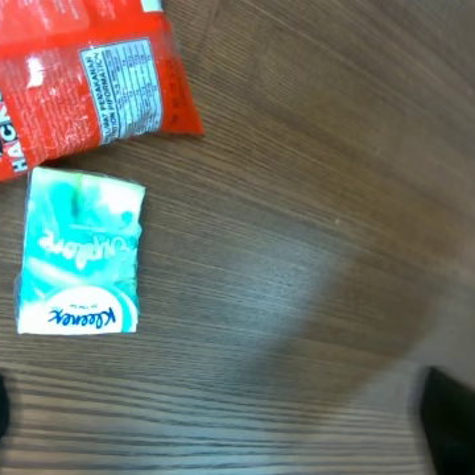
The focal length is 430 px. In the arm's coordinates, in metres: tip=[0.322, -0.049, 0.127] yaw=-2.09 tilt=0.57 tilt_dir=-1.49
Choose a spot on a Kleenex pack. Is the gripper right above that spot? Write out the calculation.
Kleenex pack: pixel (82, 251)
Where the gripper would land: (96, 281)
Gap right in the image ≈ -0.005 m
Gap up in the image ≈ 0.015 m
Image right, in the arm's axes = (cos(yaw), sin(yaw)) = (cos(-2.09), sin(-2.09)) = (-0.496, -0.868)
Image up, in the arm's axes = (-sin(yaw), cos(yaw)) = (0.868, -0.496)
Move = gap right · image right + gap up · image up = -0.005 · (-0.496, -0.868) + 0.015 · (0.868, -0.496) = (0.015, -0.003) m
Target = tip + move = (0.322, -0.049) + (0.015, -0.003) = (0.337, -0.052) m
Length of the move = √(0.015² + (-0.003)²) = 0.015 m
Lined up (within 0.02 m)? 0.015 < 0.02, so yes
